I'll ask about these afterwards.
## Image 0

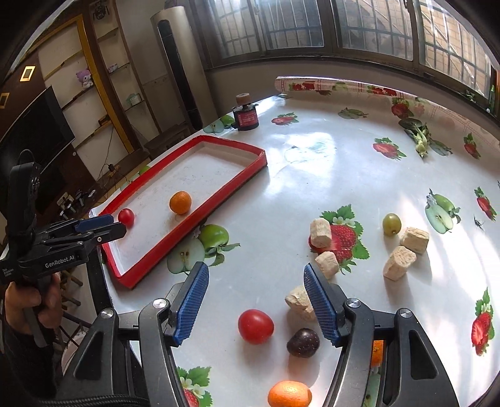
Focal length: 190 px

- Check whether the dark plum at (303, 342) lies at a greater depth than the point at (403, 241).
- no
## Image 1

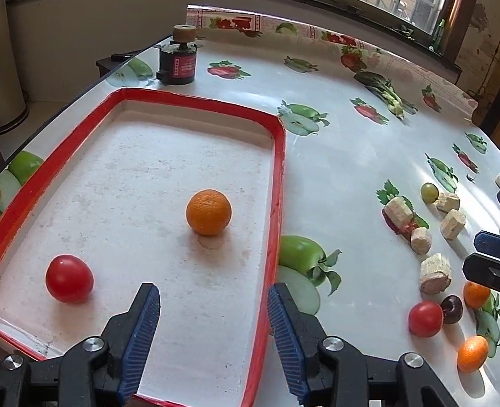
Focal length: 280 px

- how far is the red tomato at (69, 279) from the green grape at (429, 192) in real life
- 15.6 inches
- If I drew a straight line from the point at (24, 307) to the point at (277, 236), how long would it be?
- 7.6 inches
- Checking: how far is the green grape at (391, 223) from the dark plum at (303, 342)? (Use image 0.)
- 6.4 inches
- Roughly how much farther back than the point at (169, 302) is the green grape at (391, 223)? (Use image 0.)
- 4.3 inches
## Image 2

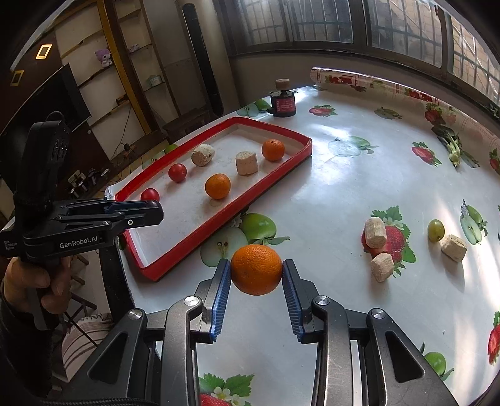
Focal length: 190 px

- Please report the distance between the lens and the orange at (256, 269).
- 4.3 inches
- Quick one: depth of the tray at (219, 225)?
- 8.7 inches
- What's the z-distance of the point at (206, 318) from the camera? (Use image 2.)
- 2.7 inches
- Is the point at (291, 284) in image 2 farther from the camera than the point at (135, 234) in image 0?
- no
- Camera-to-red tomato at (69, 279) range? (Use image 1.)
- 5.7 inches
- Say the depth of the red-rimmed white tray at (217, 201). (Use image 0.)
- 10.6 inches
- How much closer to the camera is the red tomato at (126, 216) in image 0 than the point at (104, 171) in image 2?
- 47.2 inches
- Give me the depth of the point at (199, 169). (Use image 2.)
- 12.6 inches
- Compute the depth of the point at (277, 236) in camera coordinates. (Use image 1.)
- 7.9 inches
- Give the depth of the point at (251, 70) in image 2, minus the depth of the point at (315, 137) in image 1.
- 47.5 inches
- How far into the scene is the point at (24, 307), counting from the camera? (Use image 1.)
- 5.6 inches
